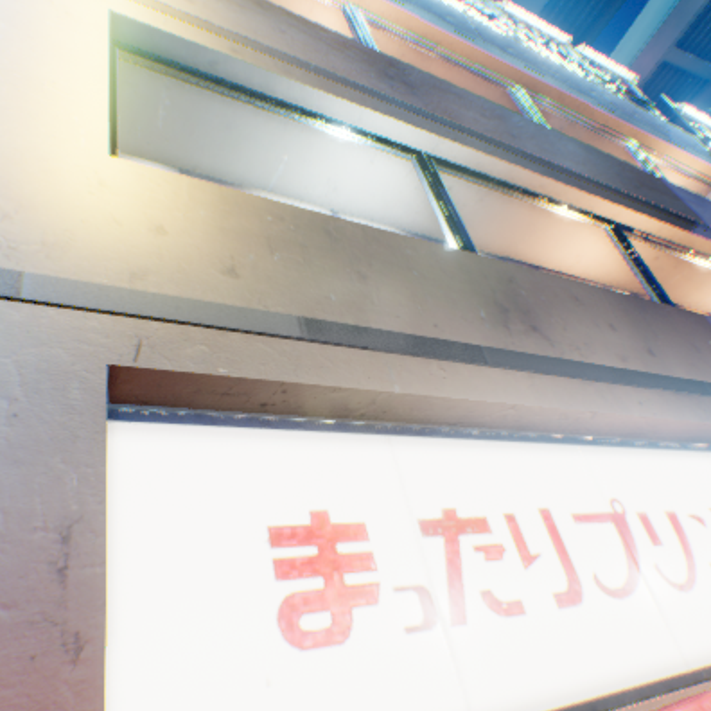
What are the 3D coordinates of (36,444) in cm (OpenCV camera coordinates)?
(-110, 31, 196)

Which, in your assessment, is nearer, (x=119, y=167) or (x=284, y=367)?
(x=284, y=367)

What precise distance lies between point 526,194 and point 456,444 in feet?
12.5

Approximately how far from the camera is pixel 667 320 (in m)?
5.37

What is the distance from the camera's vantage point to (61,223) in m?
2.61

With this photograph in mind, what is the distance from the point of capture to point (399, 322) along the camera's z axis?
338 centimetres

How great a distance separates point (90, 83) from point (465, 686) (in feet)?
12.2

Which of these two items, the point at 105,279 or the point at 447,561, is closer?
the point at 105,279

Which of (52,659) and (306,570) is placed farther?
(306,570)

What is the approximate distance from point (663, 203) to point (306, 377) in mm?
6999

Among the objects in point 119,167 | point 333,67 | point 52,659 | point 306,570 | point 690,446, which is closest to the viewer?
point 52,659

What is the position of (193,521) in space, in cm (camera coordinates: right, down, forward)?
(-66, 67, 229)

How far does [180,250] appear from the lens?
9.43 feet

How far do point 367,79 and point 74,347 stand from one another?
4.24 metres

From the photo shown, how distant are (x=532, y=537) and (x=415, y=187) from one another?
12.5ft

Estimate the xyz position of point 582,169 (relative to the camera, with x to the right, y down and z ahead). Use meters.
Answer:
(2.71, -2.21, 6.98)

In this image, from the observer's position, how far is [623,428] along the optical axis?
4180 mm

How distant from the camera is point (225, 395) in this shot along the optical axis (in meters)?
2.66

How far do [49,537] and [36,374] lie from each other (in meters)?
0.63

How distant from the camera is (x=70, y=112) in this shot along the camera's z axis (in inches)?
123

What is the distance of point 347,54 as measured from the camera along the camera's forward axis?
18.3 feet

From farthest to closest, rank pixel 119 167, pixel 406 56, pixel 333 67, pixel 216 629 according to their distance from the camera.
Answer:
pixel 406 56
pixel 333 67
pixel 119 167
pixel 216 629

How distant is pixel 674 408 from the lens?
4.38m
